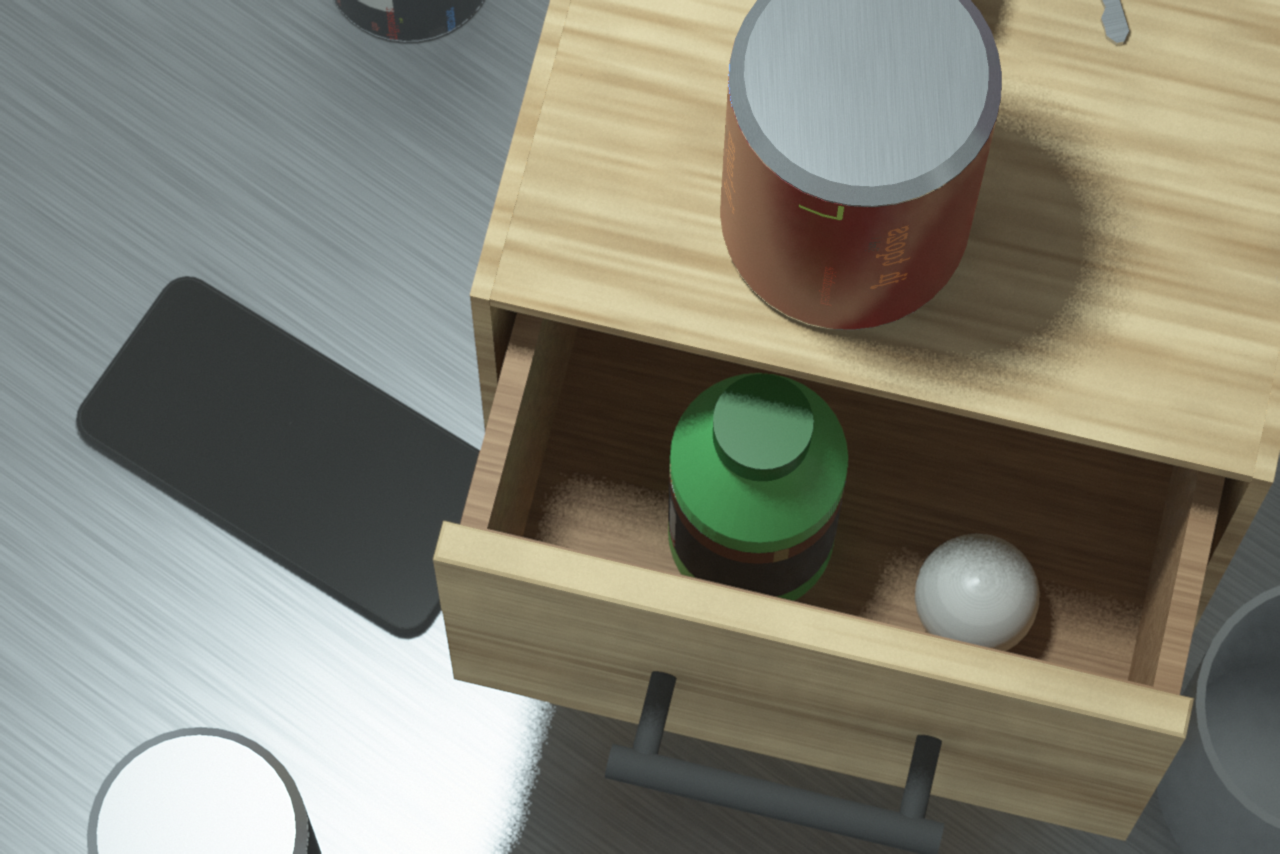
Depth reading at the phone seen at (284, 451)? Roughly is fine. 1.5 m
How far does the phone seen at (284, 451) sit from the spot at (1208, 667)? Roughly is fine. 0.4 m
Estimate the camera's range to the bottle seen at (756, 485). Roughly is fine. 1.2 m
